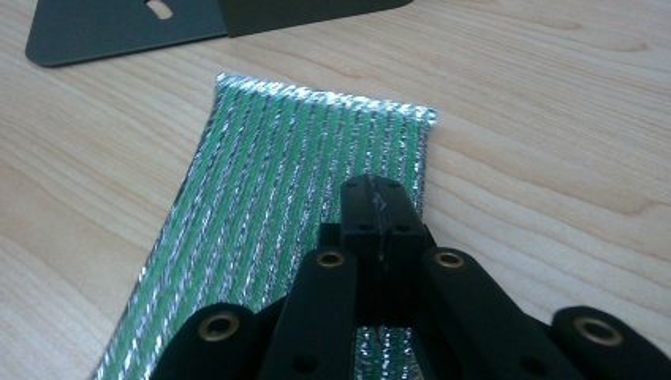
range delta the surface at x=185, y=60 minus the surface at x=100, y=203: 4.0 centimeters
the surface at x=407, y=105 to the surface at x=151, y=89 straight line: 12.3 centimeters
distance from camera to the surface at x=90, y=168: 14.5 centimeters
estimated depth of the surface at x=282, y=163: 14.4 centimeters
